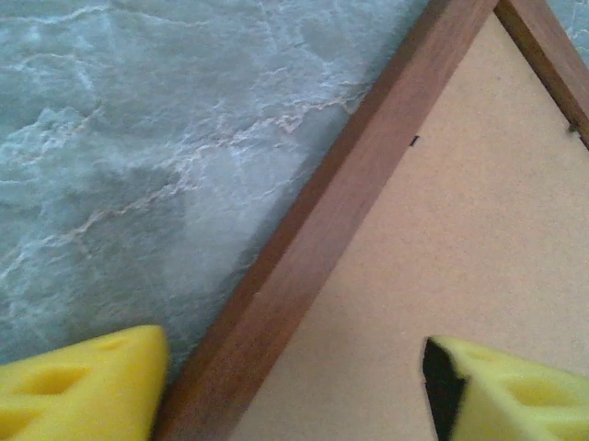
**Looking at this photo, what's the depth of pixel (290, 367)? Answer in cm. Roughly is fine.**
11cm.

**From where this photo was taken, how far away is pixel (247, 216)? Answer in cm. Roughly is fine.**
10cm.

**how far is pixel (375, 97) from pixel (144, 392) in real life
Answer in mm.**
100mm.

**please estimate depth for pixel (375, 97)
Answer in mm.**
111mm.

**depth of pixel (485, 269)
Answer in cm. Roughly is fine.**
14cm.

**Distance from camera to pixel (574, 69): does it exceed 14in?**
No.

